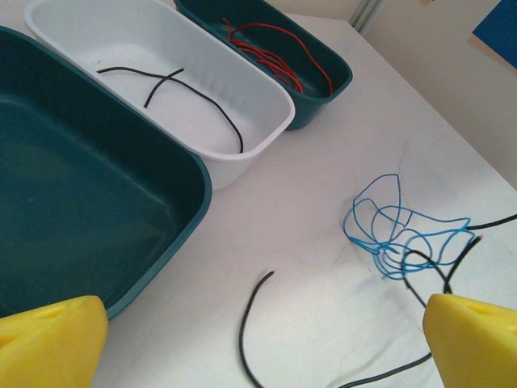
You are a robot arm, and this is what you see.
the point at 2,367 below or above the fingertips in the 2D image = below
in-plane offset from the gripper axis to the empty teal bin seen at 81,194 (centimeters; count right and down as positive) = (-14.8, 4.1)
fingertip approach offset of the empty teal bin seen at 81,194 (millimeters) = 162
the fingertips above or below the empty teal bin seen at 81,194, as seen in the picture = below
